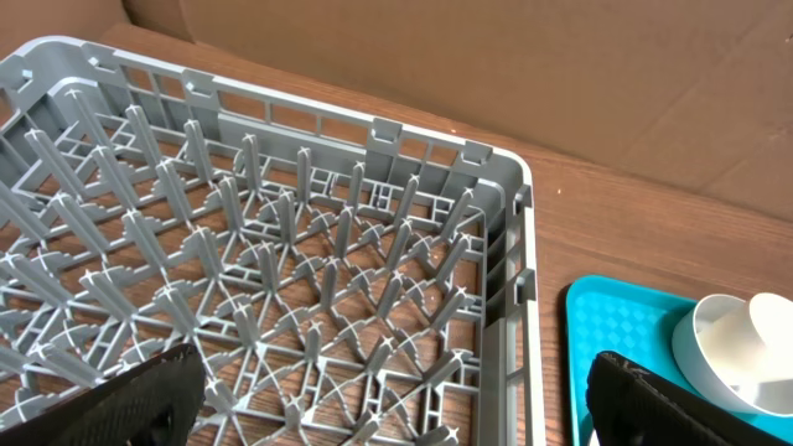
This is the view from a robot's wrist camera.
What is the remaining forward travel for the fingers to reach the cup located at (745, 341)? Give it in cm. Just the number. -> 21.5
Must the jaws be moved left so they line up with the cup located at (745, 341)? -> No.
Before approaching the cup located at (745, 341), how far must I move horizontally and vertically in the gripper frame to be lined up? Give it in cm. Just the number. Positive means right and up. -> [32.4, -18.9]
